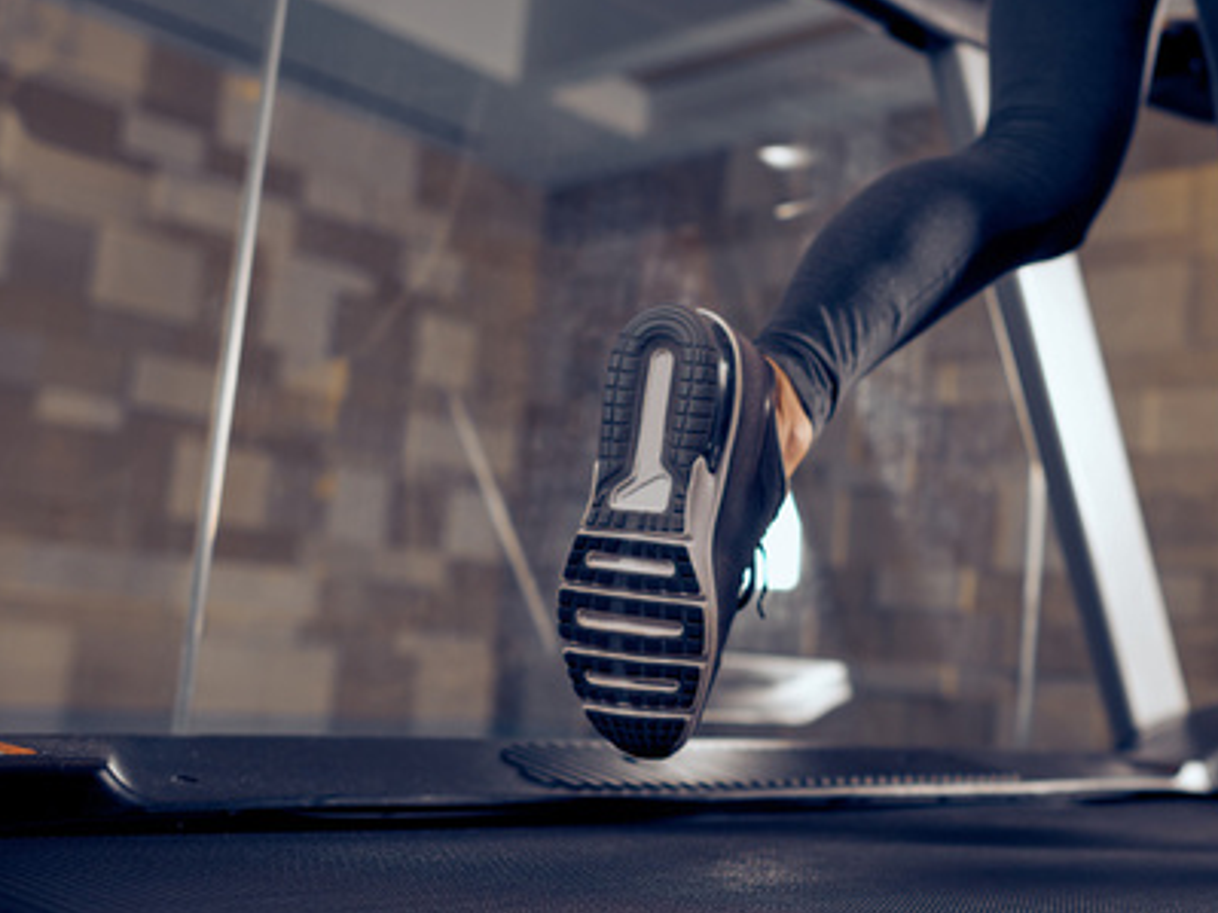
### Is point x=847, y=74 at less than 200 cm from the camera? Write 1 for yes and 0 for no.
0

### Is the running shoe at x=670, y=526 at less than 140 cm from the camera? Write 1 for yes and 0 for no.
1

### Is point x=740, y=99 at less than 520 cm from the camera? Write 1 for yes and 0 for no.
1

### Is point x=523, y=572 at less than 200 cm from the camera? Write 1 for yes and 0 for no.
0

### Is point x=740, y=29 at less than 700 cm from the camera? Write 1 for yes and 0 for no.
1

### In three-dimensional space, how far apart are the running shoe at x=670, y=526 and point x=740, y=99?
It comes to 2.652 m.

